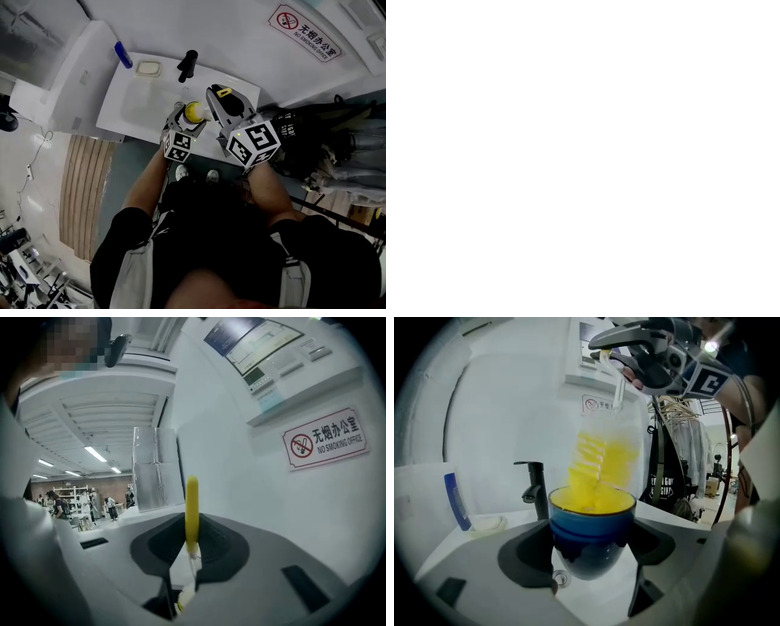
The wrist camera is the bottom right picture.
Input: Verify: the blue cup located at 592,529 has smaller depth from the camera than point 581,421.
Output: Yes
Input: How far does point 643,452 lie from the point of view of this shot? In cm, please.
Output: 47.1 cm
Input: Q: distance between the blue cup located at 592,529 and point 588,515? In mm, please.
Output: 13 mm
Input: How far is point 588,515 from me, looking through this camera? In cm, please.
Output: 6.2 cm
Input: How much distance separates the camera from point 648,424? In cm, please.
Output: 46.5 cm
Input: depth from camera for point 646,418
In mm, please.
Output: 457 mm
